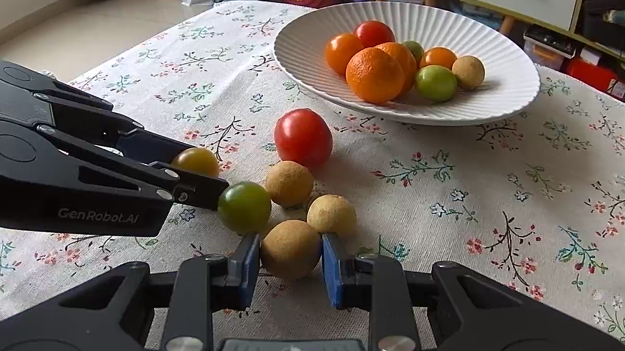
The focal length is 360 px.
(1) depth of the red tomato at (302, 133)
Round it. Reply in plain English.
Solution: I'd estimate 20 centimetres.
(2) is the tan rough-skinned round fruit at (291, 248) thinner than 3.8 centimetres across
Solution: yes
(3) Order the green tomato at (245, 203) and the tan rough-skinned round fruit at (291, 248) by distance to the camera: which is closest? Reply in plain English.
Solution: The tan rough-skinned round fruit is closer to the camera.
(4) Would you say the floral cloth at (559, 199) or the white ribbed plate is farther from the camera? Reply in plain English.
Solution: I think the white ribbed plate.
